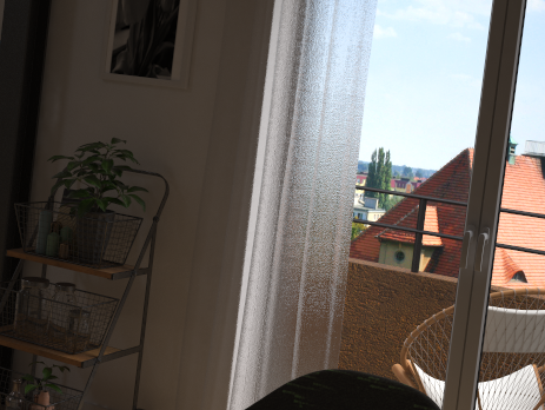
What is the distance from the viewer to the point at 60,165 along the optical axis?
14.1ft

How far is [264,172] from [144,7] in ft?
2.81

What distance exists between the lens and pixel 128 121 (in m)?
4.15

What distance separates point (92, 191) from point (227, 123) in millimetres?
568

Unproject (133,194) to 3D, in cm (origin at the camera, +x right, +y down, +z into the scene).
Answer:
(-52, -4, 391)

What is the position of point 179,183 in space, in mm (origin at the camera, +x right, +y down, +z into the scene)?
(-363, -85, 4057)

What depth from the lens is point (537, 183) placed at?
3678 millimetres

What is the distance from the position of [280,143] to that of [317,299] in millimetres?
580

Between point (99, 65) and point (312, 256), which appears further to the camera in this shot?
point (99, 65)

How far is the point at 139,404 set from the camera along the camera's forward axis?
165 inches

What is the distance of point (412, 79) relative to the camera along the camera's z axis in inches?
152

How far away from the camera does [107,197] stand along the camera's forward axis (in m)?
3.87

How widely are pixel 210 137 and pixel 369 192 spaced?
2.09ft

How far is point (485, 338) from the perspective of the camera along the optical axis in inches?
149

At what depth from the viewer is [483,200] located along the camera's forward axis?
12.3 ft

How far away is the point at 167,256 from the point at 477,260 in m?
1.19

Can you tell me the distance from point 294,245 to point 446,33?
950 millimetres

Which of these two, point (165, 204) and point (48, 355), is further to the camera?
point (165, 204)

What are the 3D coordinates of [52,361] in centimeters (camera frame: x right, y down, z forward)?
(-92, 65, 437)

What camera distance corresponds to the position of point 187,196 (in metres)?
4.04

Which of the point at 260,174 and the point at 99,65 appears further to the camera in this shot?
the point at 99,65
